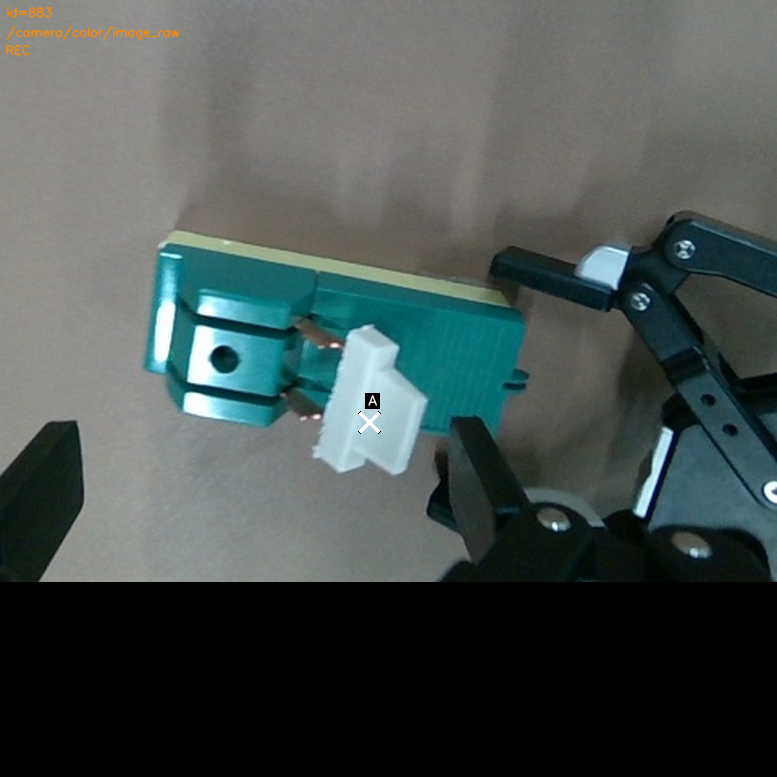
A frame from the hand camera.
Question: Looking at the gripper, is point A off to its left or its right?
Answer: right

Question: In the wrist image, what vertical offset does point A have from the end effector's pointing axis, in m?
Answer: 0.003 m up

